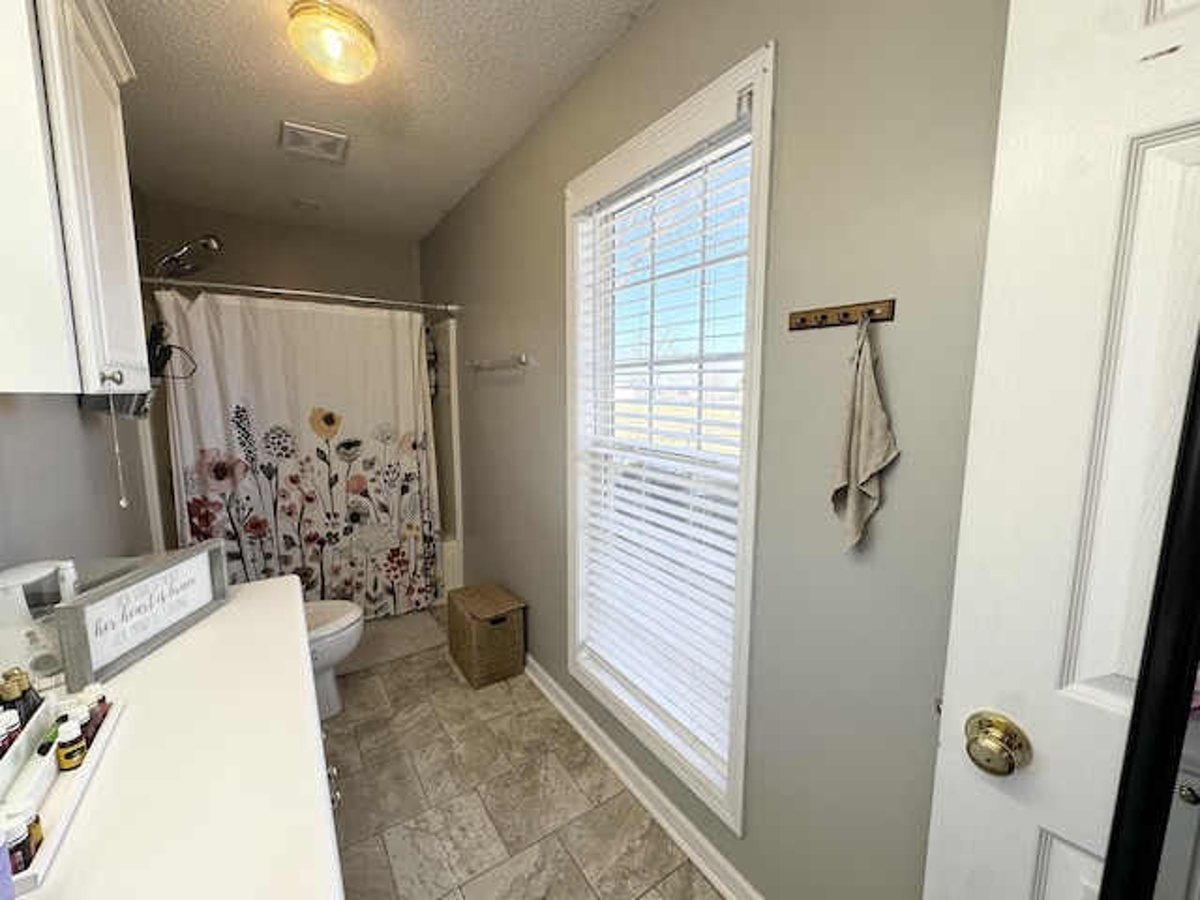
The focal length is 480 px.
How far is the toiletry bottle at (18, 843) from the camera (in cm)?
55.6
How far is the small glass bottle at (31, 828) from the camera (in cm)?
58.6
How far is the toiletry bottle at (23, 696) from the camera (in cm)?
79.3
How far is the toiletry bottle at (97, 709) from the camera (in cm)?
84.7
